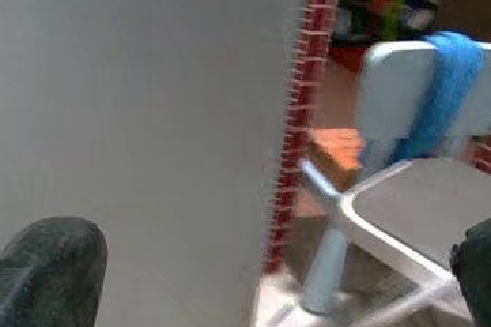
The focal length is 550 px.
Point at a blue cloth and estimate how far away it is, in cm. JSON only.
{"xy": [459, 64], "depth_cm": 94.8}
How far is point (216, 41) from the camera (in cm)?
49.8
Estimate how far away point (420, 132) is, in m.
1.025
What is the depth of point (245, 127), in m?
0.573
